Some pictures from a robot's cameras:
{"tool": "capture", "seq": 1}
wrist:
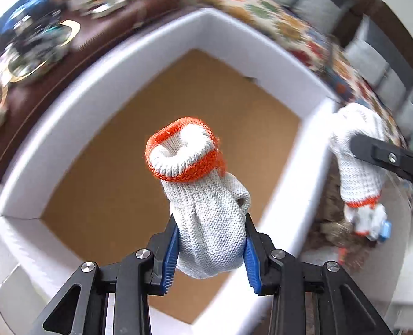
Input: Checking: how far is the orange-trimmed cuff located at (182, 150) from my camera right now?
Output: 10.0 cm
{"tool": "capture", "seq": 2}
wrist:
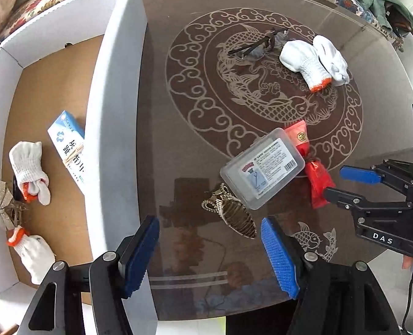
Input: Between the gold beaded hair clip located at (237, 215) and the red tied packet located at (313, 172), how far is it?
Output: 11.7 cm
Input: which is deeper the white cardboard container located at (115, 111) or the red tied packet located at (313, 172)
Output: the red tied packet
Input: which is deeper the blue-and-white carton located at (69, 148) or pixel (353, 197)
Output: the blue-and-white carton located at (69, 148)
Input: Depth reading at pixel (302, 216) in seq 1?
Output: 19.7 cm
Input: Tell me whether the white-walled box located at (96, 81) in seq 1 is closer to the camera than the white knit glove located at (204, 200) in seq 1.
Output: no
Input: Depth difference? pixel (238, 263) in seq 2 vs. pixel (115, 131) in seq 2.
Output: 6.3 cm
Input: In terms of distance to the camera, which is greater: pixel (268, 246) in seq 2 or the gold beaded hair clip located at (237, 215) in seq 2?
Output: the gold beaded hair clip located at (237, 215) in seq 2
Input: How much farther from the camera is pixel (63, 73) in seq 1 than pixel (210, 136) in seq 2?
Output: 12.4 cm
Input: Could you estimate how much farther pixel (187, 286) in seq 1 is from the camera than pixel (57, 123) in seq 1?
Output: 7.2 cm
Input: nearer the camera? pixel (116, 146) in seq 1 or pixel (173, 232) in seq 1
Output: pixel (173, 232) in seq 1
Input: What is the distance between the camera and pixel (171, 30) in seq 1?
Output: 24.0 cm
